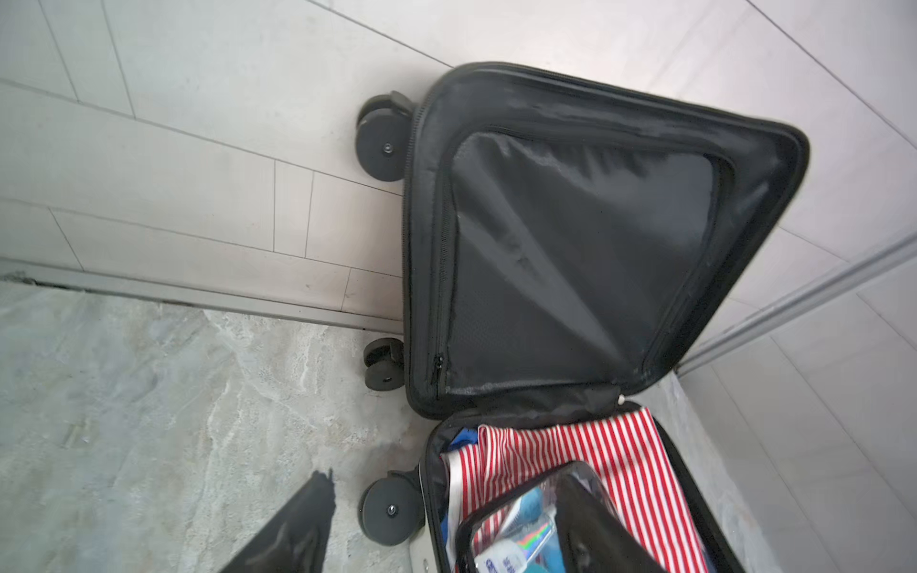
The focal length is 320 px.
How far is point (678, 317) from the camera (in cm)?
41.4
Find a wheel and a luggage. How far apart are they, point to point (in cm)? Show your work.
Wheel: pixel (389, 518), depth ≈ 31.9 cm
Luggage: pixel (597, 204), depth ≈ 30.8 cm
Gap across the image ≈ 35.2 cm
Depth gap = 31.9 − 30.8 = 1.1 cm
Straight-line distance = √(gap across the image² + depth gap²) = √(35.2² + 1.1²) = 35.2 cm
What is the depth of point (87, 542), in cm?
26.3
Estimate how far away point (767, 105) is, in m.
0.338
